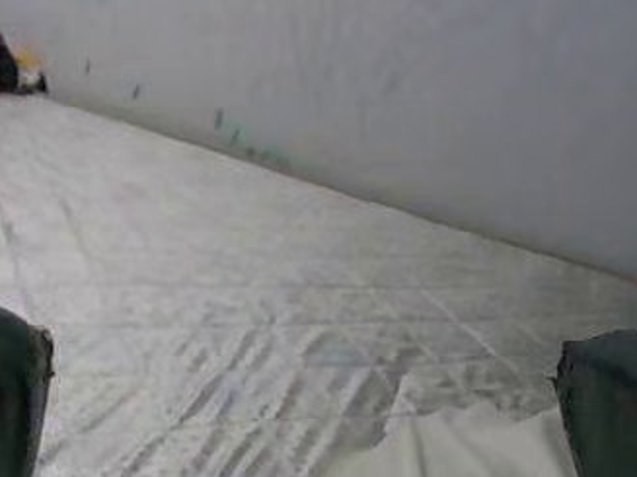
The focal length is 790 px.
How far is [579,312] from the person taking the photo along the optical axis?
1211 millimetres

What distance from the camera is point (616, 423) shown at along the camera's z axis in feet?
0.300

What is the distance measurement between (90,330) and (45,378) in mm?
813

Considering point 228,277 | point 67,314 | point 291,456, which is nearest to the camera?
point 291,456

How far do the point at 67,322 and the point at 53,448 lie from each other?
221 mm

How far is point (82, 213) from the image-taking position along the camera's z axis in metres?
1.162

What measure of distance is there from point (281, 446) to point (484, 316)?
46.4 centimetres

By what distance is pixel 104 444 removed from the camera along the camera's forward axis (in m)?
0.703

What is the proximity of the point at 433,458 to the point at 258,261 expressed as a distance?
0.619m

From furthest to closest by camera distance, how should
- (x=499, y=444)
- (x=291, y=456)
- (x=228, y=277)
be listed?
1. (x=228, y=277)
2. (x=291, y=456)
3. (x=499, y=444)

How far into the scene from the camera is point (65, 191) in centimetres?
122.4

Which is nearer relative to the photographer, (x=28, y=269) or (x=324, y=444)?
(x=324, y=444)

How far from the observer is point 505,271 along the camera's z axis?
129.7 centimetres

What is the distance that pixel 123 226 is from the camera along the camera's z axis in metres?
1.149

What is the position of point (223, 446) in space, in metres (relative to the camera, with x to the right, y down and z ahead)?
(-0.093, 0.201, 0.743)

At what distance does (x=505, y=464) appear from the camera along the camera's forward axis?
0.551 metres

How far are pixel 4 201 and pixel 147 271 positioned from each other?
0.905 feet

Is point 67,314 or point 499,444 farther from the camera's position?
point 67,314

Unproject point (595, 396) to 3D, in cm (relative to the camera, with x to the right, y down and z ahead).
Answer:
(3.3, 1.9, 9.8)

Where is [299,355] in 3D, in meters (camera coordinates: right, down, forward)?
(-0.024, 0.138, 0.924)

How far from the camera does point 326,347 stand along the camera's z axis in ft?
3.139

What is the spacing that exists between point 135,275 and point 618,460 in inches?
38.03

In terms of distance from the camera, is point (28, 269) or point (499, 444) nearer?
point (499, 444)
